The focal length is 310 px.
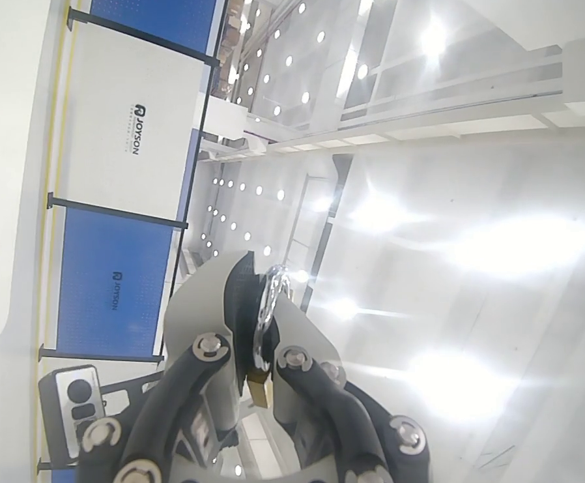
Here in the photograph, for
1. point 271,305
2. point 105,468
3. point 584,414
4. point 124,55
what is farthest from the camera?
point 584,414

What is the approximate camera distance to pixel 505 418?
389.0 centimetres

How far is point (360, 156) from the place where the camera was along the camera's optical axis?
5126 mm

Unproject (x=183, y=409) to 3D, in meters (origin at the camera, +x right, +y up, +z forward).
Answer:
(-0.026, -0.041, 0.069)

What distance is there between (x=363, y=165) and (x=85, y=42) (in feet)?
12.606

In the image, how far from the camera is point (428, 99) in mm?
4201

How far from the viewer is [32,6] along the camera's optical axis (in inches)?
13.91

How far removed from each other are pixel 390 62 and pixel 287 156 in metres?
2.367

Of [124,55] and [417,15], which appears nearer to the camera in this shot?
[124,55]

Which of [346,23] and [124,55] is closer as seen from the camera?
[124,55]

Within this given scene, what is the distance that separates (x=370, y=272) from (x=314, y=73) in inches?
137.05

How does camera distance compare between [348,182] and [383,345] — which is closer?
[383,345]

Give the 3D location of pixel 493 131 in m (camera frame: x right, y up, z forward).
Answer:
(2.377, 1.288, 4.002)

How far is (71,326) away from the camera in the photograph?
2.716m

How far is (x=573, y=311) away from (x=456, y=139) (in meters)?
2.442

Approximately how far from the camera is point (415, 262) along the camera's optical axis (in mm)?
4387

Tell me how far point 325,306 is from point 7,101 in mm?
5156

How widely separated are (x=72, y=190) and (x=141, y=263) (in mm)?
846

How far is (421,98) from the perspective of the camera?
13.931 feet

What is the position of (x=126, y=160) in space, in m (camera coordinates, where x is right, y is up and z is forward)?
(-1.424, 0.702, 2.625)

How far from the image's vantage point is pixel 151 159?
2704 mm

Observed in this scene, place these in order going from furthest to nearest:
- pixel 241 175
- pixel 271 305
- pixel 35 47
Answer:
pixel 241 175 → pixel 35 47 → pixel 271 305

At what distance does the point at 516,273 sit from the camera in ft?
12.239
